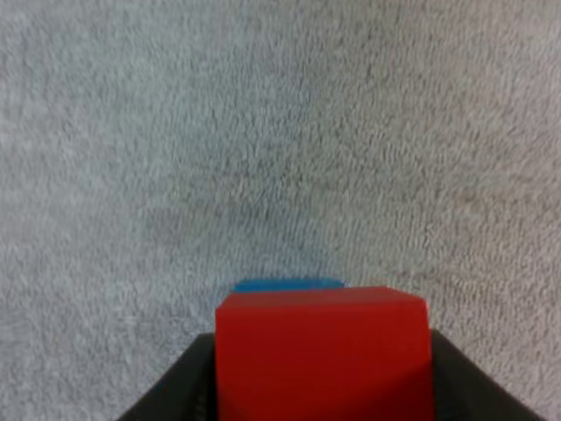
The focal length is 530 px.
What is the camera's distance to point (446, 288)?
0.232 m

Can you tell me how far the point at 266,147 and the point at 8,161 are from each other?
11.1 cm

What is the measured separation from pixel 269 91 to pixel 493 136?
4.02 inches

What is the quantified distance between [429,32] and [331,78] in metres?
0.049

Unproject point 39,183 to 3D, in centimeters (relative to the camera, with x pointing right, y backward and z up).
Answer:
(-10.6, -23.1, 1.5)

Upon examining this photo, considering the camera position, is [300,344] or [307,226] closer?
[300,344]

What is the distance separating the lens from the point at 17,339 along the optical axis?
22.4 centimetres

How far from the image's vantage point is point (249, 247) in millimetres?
231

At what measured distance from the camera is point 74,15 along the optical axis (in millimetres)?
239

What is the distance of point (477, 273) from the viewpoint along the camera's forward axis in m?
0.233

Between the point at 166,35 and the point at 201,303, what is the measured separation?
0.392ft

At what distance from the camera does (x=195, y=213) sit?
232 millimetres

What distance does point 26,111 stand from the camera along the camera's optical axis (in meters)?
0.234

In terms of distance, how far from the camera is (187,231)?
0.231 meters

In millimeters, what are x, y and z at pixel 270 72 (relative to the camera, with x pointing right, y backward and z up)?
(-7, -239, 66)

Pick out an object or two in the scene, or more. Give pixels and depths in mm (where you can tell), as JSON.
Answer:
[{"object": "blue cube", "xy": [287, 284]}, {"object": "red cube", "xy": [323, 351], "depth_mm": 99}]

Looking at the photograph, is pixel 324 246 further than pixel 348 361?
Yes
